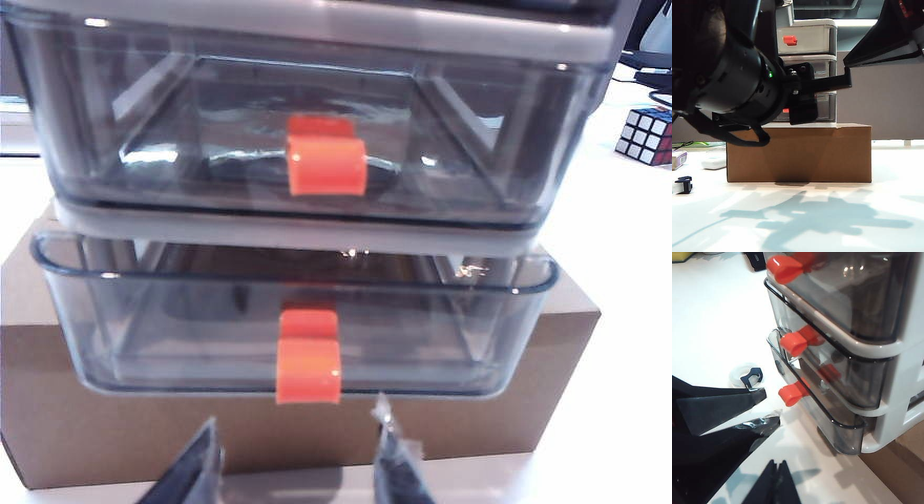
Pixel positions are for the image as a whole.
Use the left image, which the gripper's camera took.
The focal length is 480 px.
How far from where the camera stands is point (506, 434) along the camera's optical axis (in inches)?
9.26

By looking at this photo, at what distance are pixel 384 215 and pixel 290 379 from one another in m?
0.05

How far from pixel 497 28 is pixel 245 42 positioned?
50 mm

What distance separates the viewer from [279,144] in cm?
10.7

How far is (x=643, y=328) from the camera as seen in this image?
1.141 ft

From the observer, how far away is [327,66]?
0.331 feet

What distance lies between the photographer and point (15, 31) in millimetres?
92

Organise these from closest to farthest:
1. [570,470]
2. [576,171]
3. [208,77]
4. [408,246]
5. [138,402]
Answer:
[208,77], [408,246], [138,402], [570,470], [576,171]

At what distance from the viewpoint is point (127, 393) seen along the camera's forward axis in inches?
5.81

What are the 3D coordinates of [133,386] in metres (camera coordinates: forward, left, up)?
(0.147, 0.065, -0.041)

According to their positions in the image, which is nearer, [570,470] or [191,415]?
[191,415]

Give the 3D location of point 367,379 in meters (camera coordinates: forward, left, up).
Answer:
(0.154, -0.007, -0.041)

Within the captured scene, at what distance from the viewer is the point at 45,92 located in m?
0.10

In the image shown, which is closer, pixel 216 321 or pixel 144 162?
pixel 144 162

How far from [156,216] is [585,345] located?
18.3cm

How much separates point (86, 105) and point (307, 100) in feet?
0.15

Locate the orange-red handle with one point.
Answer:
[309,369]

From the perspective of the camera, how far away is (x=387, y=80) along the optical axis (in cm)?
10.4
